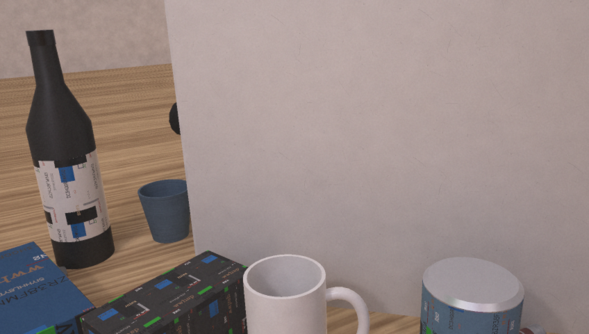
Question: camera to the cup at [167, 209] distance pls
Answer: 25.8 inches

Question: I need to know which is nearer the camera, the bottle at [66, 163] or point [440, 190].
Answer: Point [440, 190]

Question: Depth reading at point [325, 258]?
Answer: 19.8 inches

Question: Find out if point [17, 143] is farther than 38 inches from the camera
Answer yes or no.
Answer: Yes

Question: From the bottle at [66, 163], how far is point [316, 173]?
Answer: 12.6 inches

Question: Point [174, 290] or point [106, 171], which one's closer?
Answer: Point [174, 290]

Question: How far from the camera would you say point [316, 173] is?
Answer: 18.7 inches

